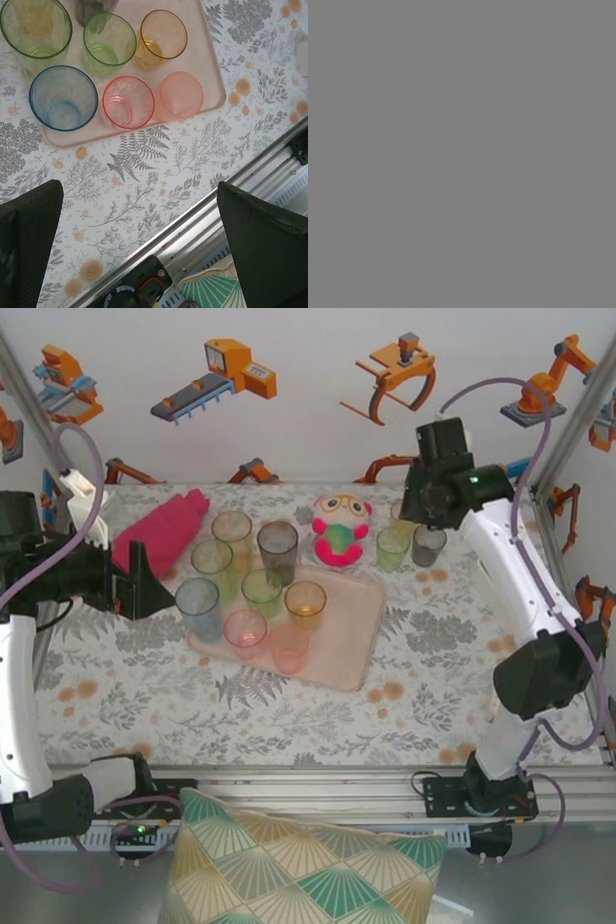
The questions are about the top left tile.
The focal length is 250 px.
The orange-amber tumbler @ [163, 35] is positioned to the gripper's right.
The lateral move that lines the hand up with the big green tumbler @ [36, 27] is 0.153 m to the left.
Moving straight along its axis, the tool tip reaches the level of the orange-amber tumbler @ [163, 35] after 0.410 m.
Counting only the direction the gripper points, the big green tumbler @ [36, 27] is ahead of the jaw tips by 0.297 m.
